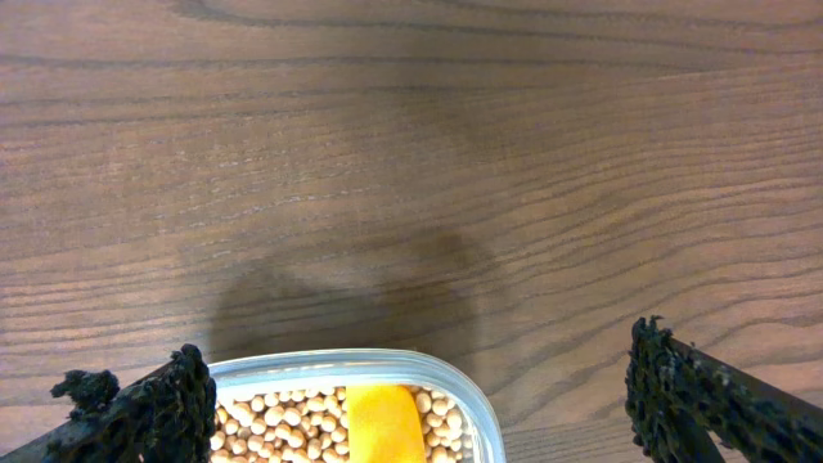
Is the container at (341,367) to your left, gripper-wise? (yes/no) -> Yes.
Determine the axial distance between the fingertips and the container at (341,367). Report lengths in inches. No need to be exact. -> Something like 2 in.
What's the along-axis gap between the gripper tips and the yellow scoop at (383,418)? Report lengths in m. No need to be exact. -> 0.05 m forward.
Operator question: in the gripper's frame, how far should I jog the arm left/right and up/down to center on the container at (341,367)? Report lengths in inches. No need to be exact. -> Move 1 in left and 2 in down.
